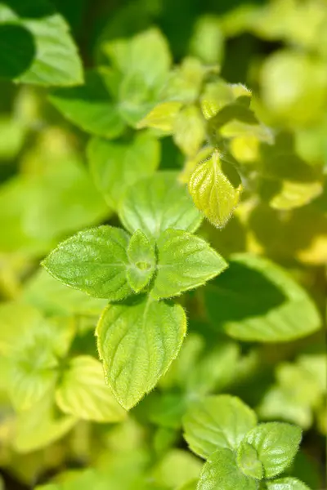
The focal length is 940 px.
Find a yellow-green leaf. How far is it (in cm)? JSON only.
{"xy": [215, 189], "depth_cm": 18.9}
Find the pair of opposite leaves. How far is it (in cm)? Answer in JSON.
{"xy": [143, 272], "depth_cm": 19.5}
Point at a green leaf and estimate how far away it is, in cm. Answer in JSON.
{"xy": [260, 302], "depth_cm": 22.5}
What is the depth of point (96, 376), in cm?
21.8
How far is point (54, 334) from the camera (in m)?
0.224
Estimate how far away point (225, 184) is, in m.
0.188
